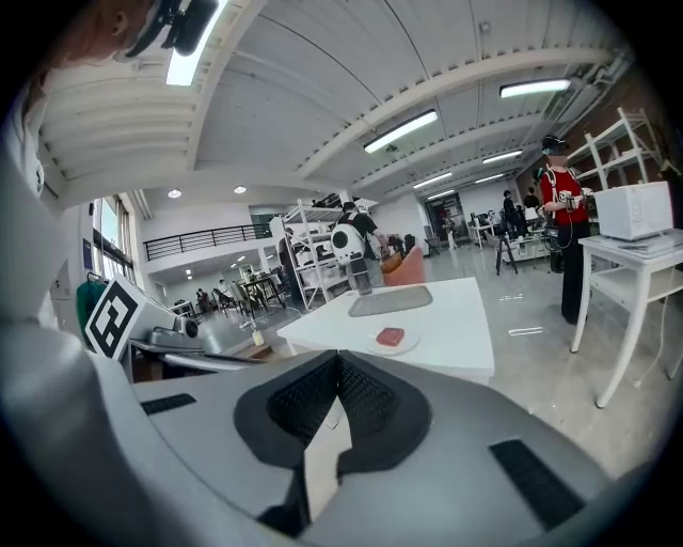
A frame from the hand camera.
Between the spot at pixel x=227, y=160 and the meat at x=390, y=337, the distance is 3.08 meters.
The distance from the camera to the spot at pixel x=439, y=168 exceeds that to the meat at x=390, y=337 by 3.48 meters.
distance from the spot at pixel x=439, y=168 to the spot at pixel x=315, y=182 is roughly 3.70 meters
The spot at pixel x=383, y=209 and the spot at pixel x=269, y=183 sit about 3.45 meters from each other.
